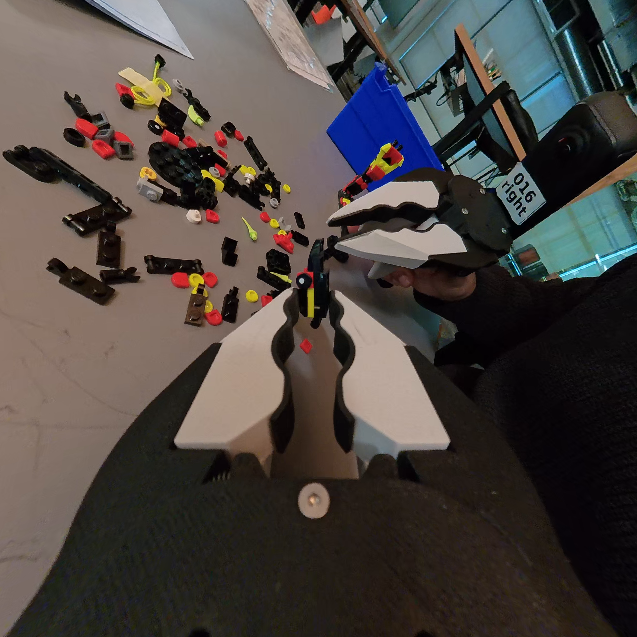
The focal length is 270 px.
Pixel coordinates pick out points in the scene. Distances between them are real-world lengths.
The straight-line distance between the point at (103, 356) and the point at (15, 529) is 5.4 centimetres.
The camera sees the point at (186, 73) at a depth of 21.9 centimetres.
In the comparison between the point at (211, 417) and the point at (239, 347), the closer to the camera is the point at (211, 417).
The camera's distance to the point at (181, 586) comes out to 4.0 centimetres.
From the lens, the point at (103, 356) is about 10.6 centimetres away.
